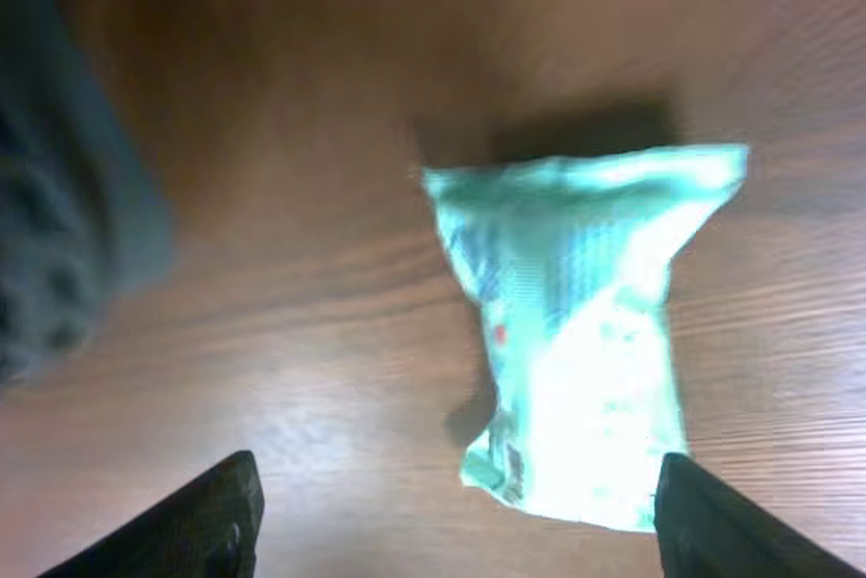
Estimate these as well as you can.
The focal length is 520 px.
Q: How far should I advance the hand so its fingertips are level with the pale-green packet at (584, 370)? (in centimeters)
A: Estimated 4.6 centimeters.
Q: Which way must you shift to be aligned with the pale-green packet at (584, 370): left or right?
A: Right, I think.
